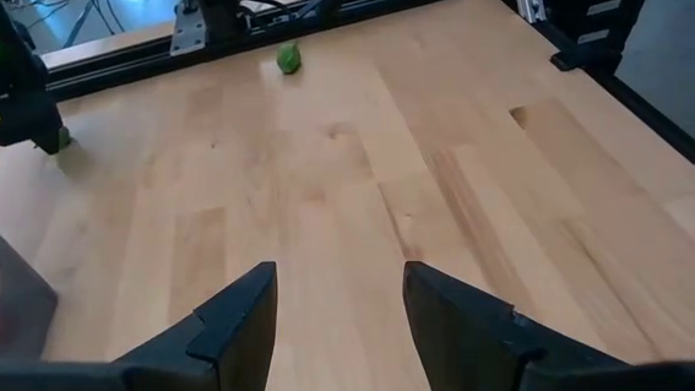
Prompt: Which direction along the image's vertical axis must the gripper shift to point at the small elongated green toy vegetable?
Response: up

Prompt: How far must I translate sideways so my jaws align with the small elongated green toy vegetable? Round it.
Response: 0.03 m to the left

Prompt: how far in front of the tool tip is the small elongated green toy vegetable, along the approach
Round it.
Response: 0.42 m

